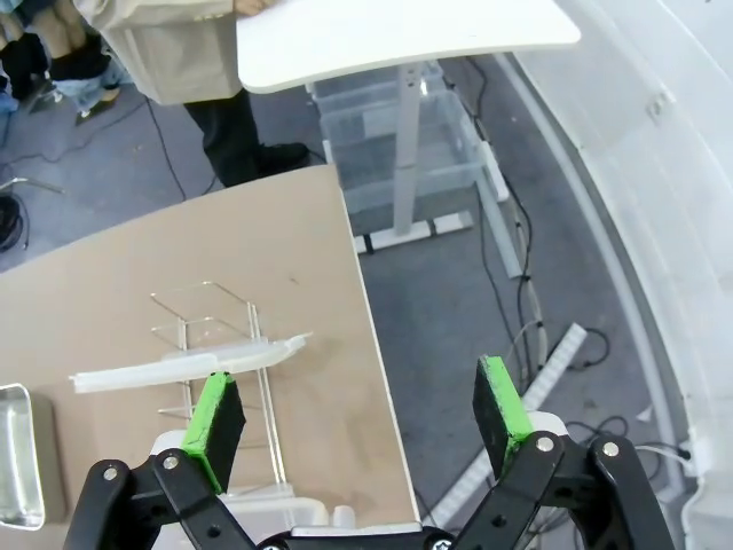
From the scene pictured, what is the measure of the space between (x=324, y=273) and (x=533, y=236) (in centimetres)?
115.7

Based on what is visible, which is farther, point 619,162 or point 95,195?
point 95,195

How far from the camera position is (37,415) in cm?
37.7

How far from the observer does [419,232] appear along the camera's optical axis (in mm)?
1429

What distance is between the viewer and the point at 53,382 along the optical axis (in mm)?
427

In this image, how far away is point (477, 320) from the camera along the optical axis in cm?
131.3

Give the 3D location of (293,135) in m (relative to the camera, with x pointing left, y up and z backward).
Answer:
(0.292, 0.590, -1.578)

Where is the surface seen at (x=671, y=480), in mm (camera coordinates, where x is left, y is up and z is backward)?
(-1053, -681, -1042)

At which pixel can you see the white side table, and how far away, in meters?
[388, 34], 0.579 meters

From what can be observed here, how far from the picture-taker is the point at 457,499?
1.106 meters

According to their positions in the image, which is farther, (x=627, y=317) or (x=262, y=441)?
(x=627, y=317)

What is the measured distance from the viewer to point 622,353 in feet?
4.055

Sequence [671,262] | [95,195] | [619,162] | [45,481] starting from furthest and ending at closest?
[95,195], [619,162], [671,262], [45,481]

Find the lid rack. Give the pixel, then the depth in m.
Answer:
(253, 322), 0.435 m

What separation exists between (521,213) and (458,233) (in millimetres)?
255

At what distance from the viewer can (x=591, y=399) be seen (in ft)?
3.923

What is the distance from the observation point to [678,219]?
38.62 inches

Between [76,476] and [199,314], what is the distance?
27.2cm

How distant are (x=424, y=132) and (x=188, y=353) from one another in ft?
4.461
